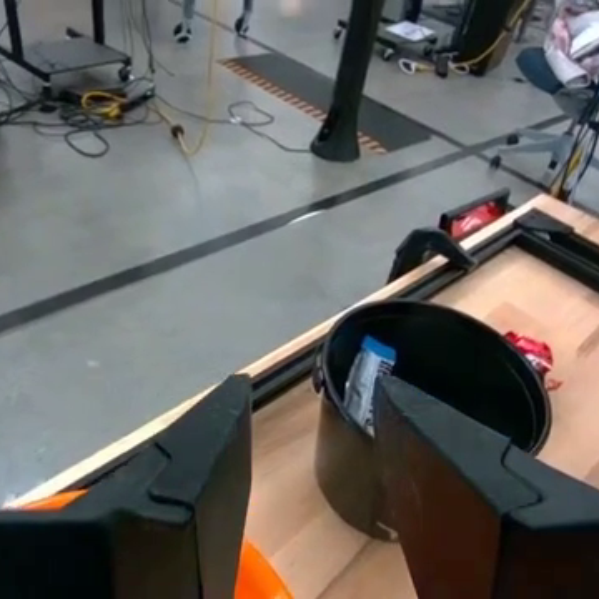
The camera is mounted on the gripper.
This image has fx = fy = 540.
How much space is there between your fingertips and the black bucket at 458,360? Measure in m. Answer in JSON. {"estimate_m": 0.327}
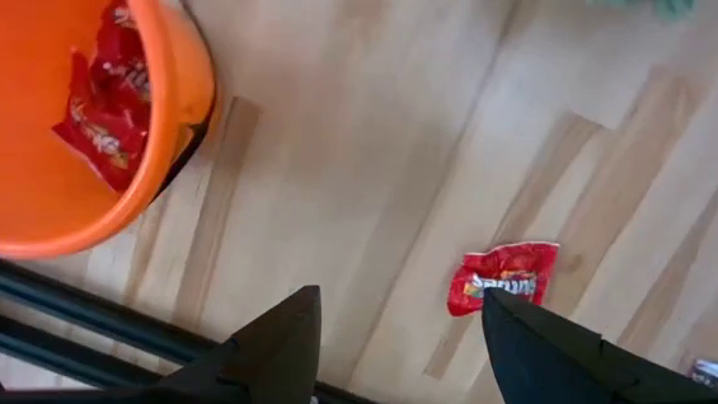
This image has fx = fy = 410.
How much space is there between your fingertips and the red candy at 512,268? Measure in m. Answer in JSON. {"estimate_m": 0.219}
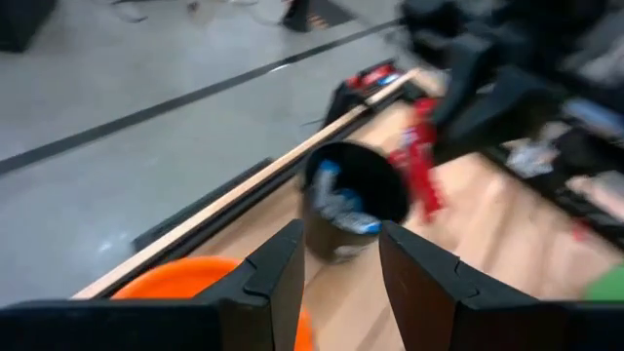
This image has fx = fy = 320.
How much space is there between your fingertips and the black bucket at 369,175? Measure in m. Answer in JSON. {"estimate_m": 0.364}
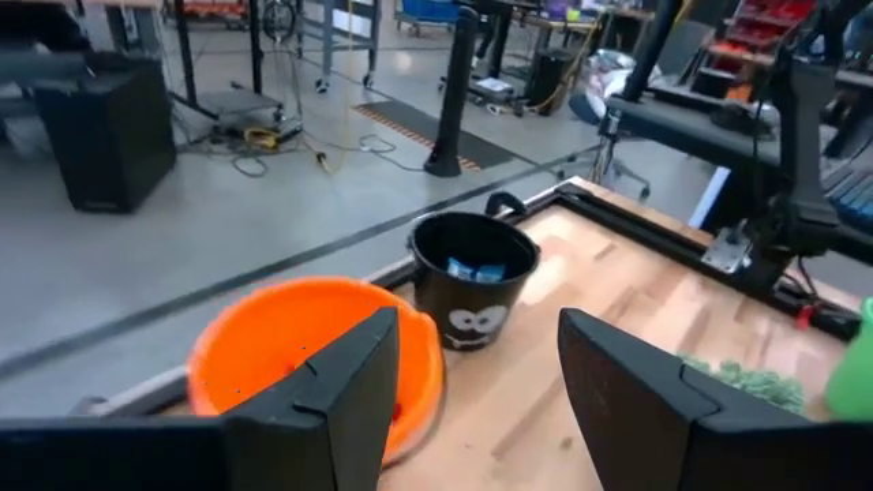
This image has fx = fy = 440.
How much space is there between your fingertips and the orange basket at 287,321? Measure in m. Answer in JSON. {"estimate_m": 0.297}
